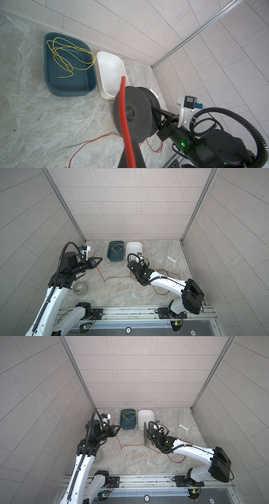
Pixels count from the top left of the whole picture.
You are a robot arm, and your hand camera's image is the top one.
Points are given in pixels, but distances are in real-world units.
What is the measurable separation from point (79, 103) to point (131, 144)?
360 mm

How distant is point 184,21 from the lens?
0.63 metres

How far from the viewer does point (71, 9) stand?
1.350 feet

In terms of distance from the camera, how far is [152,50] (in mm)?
808

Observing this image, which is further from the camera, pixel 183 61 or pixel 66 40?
pixel 183 61

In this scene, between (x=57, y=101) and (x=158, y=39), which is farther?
(x=158, y=39)

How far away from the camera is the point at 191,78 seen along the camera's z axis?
762 mm

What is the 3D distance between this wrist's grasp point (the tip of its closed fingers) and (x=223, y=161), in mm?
202

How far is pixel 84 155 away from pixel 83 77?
0.29m

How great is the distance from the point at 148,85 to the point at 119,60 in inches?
13.11

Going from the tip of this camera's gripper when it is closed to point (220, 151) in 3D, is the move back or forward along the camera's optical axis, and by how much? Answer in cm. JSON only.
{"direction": "forward", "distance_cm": 8.3}

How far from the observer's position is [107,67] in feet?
1.81

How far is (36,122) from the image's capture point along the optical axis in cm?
27.8

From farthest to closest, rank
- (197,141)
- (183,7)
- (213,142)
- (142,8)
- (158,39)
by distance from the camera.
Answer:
(158,39) > (183,7) > (142,8) > (197,141) > (213,142)

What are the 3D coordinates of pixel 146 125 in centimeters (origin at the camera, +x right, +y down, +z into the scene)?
(5.4, 10.9, 30.4)

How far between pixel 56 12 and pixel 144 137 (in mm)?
592

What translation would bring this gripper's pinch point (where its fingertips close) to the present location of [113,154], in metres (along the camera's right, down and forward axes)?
(-0.065, 0.195, 0.288)

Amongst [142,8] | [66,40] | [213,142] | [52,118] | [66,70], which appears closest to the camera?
[213,142]

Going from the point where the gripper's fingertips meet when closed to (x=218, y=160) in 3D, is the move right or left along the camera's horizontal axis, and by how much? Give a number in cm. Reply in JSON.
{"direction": "right", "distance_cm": 16.7}

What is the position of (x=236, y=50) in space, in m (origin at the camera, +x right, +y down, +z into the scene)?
(0.671, -0.233, 0.593)

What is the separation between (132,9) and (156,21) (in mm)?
173

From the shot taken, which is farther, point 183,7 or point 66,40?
point 183,7

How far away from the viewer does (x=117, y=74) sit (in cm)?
57.6

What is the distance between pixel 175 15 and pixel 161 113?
0.59m

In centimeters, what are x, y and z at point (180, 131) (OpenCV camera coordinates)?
(14.6, 11.3, 26.8)

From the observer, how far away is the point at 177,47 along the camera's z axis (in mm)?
826

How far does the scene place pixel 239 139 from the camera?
0.18 metres
